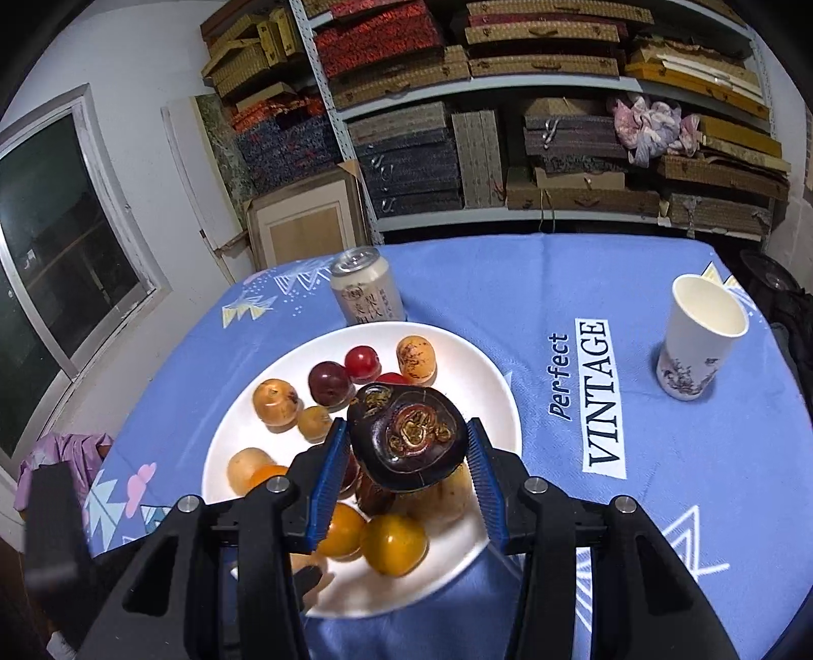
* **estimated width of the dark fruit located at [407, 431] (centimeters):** 4.2
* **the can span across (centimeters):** 5.8
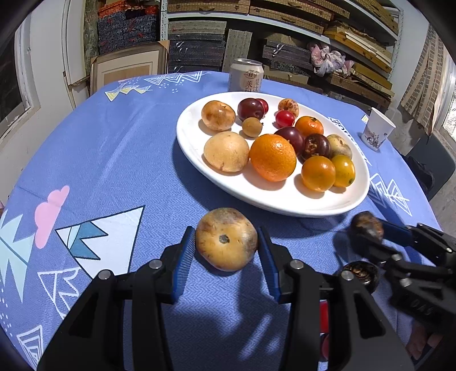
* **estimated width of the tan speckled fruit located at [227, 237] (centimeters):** 4.3
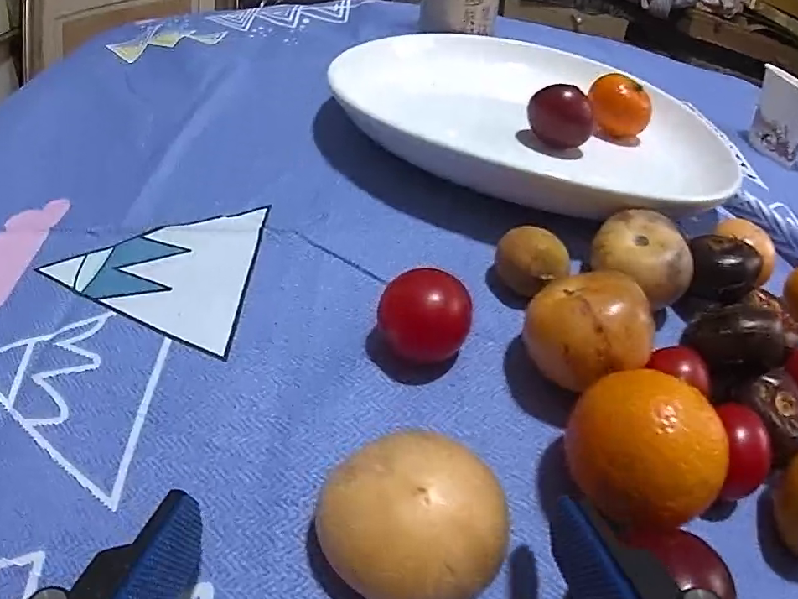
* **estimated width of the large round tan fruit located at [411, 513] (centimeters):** 4.2
